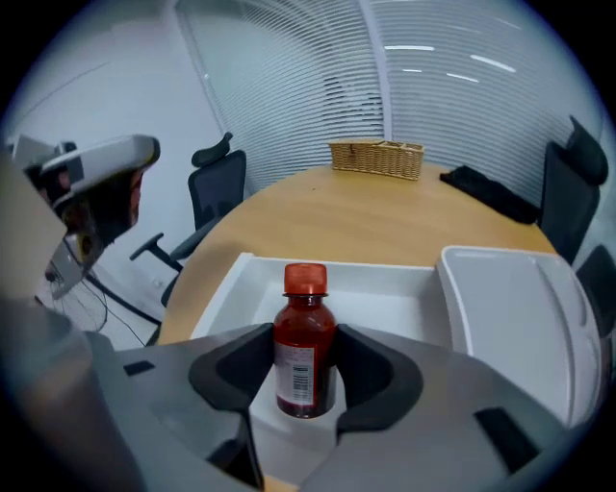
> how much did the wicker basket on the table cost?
i can't tell the basket's price from a photo.
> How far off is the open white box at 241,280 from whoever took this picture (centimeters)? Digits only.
14.2
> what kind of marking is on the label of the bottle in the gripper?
a barcode with black lines
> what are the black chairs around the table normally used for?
sitting at a desk or table
